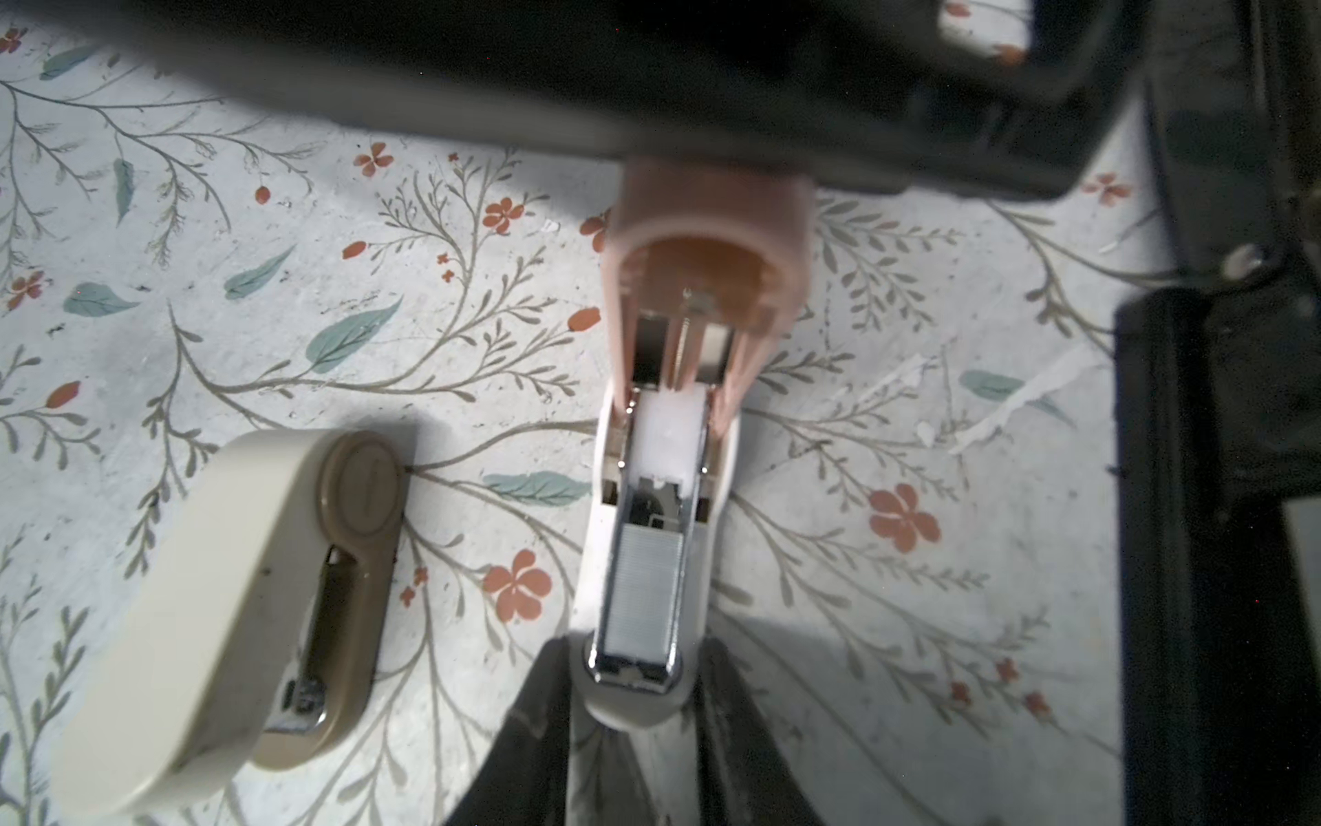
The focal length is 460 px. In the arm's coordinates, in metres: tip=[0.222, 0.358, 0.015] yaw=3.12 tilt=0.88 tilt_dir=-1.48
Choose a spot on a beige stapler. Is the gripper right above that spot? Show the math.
Beige stapler: at (214, 608)
Where the gripper would land: (635, 662)
Offset right in the image ≈ -0.067 m
Offset up in the image ≈ 0.011 m
Image right, in the arm's axes = (cos(yaw), sin(yaw)) = (cos(3.12), sin(3.12)) = (-1.000, 0.022)
Image up, in the arm's axes = (-sin(yaw), cos(yaw)) = (-0.022, -1.000)
Move = offset right × image right + offset up × image up = -0.067 × (-1.000, 0.022) + 0.011 × (-0.022, -1.000) = (0.067, -0.012) m
New position = tip + move = (0.222, 0.358) + (0.067, -0.012) = (0.289, 0.346) m
Distance to move = √(0.067² + (-0.012)²) = 0.068 m
Lined up (within 0.02 m)? 0.068 ≥ 0.02, so no
